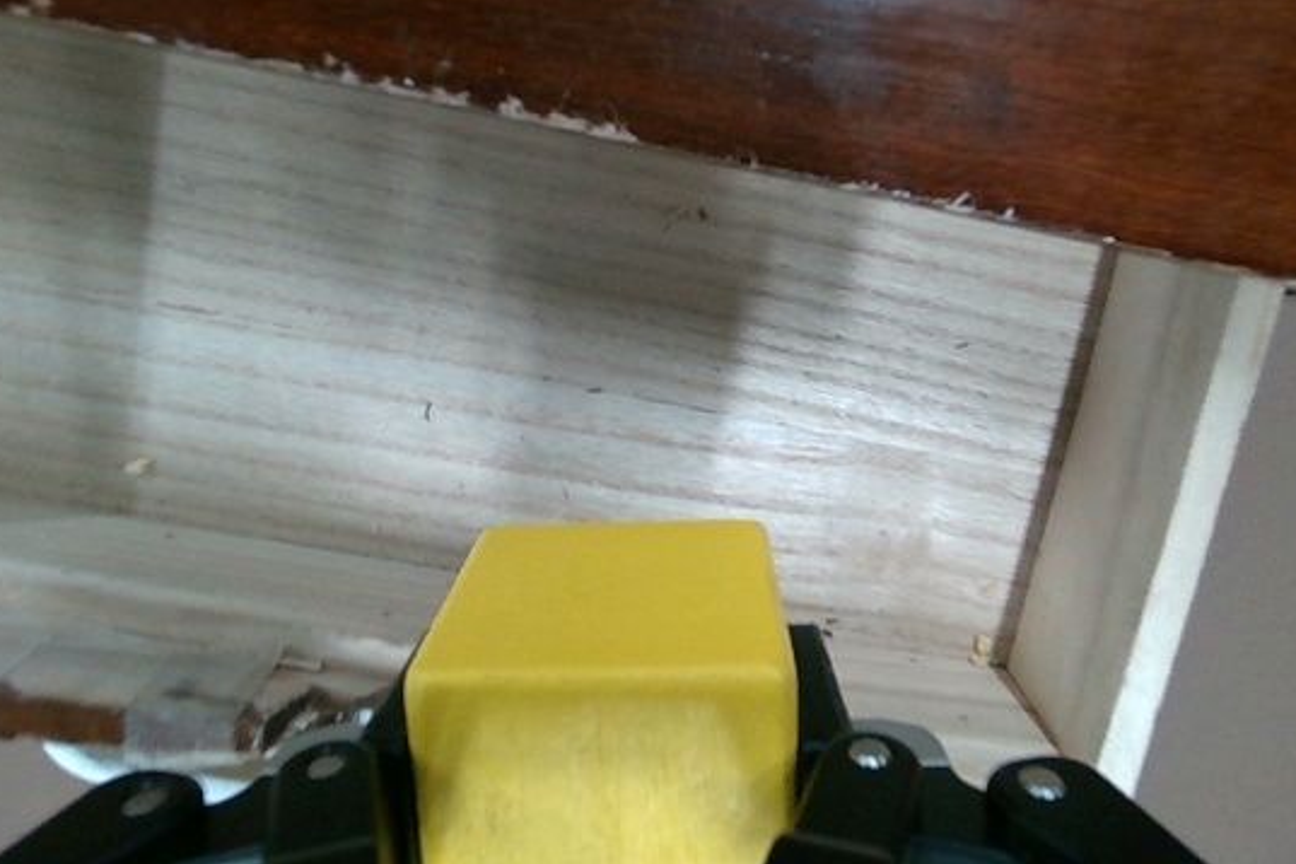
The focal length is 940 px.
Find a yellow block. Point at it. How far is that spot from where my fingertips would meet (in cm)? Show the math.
Where the fingertips would meet: at (622, 669), depth ≈ 16.4 cm
Yellow block: at (599, 681), depth ≈ 11.9 cm
Ahead = object depth − fingertip depth = 11.9 − 16.4 = -4.5 cm
Right of the fingertips ≈ 0.0 cm
Down from the fingertips ≈ -1.5 cm
Total distance = √(ahead² + right² + down²) = √((-4.5)² + 0.0² + (-1.5)²) = 4.7 cm
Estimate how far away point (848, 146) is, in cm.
14.1
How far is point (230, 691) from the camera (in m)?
0.197
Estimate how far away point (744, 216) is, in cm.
22.9
